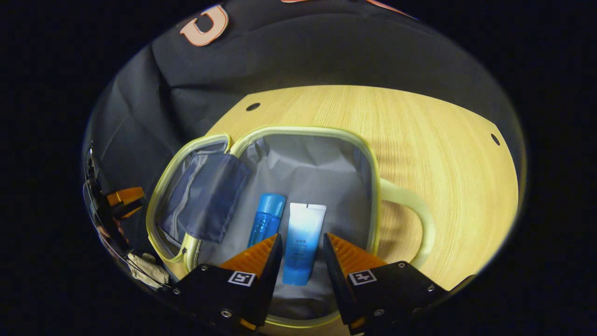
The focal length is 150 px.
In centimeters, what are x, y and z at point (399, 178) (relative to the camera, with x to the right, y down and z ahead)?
(14.8, 1.1, 19.5)

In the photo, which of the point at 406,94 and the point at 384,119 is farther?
the point at 406,94

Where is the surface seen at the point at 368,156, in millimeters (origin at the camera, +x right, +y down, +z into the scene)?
(75, -20, 157)

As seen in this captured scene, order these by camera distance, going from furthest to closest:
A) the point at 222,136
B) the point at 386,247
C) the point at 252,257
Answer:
the point at 222,136 → the point at 386,247 → the point at 252,257

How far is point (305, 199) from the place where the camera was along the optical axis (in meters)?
0.204

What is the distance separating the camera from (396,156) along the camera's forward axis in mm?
216

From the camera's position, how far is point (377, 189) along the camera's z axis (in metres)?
0.132

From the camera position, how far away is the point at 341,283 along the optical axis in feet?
0.210

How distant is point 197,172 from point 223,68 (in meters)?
0.444

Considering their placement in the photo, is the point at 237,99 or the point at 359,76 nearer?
the point at 359,76

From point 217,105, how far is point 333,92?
542 mm

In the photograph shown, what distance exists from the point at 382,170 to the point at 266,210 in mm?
182

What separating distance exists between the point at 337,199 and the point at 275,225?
0.295 ft

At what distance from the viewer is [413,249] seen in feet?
0.426

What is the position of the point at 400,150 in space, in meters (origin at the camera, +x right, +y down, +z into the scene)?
(0.172, -0.041, 0.218)

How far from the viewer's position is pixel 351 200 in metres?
0.186

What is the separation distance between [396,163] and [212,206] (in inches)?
11.13

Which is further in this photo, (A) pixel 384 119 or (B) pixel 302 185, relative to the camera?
(A) pixel 384 119

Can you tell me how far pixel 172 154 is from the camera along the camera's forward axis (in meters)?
0.508

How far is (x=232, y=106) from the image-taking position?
0.577 meters

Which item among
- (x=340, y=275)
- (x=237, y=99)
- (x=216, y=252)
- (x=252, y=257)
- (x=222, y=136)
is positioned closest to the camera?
(x=340, y=275)

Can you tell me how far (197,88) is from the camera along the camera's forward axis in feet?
1.521

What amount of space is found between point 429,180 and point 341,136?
0.168 meters
